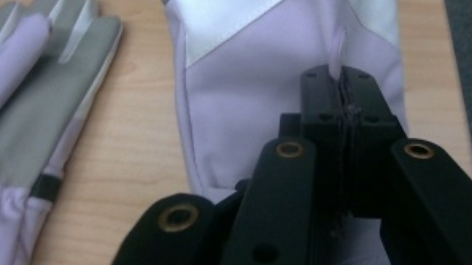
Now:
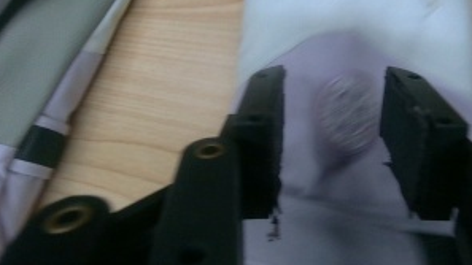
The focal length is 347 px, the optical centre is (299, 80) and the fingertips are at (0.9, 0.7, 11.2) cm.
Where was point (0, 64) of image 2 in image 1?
[12, 132]
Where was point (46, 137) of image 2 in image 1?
[50, 180]
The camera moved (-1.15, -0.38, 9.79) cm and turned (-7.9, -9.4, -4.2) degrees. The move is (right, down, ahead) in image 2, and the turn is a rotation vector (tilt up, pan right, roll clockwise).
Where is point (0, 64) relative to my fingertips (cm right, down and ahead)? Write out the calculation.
Match in image 1: (12, 132)
Lens distortion: small
Without the rotation = (12, 132) rotated by (7.9, 9.4, 4.2) degrees = (98, 64)
Parallax in x = 98 - 0 = 98 px
Pixels from centre = 98 - 299 = -201 px
Depth = (focal length * move right - pixels from centre * move ahead) / parallax = (347 * (-1.15) - (-201) * 9.79) / 98 = (-399.05 - (-1967.79)) / 98 = 1568.74 / 98 = 16.0 cm
Right of the camera: about -14.0 cm
Down from the camera: about -0.8 cm
Offset = (right, down, depth) - fingertips = (-14.0, -0.8, 16.0) - (0.9, 0.7, 11.2) = (-14.9, -1.5, 4.8) cm
Would closing now pinch that exact spot? no
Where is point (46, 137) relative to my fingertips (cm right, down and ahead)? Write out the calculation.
Match in image 1: (50, 180)
Lens distortion: small
Without the rotation = (50, 180) rotated by (7.9, 9.4, 4.2) degrees = (128, 109)
Parallax in x = 128 - 46 = 82 px
Pixels from centre = 128 - 299 = -171 px
Depth = (focal length * move right - pixels from centre * move ahead) / parallax = (347 * (-1.15) - (-171) * 9.79) / 82 = (-399.05 - (-1674.09)) / 82 = 1275.04 / 82 = 15.5 cm
Right of the camera = (x - centre x) * depth / focal length = (46 - 299) * 15.5 / 347 = -11.3 cm
Down from the camera = (y - centre y) * depth / focal length = (137 - 80) * 15.5 / 347 = 2.5 cm
Offset = (right, down, depth) - fingertips = (-11.3, 2.5, 15.5) - (0.9, 0.7, 11.2) = (-12.2, 1.8, 4.3) cm
Would closing now pinch that exact spot? no
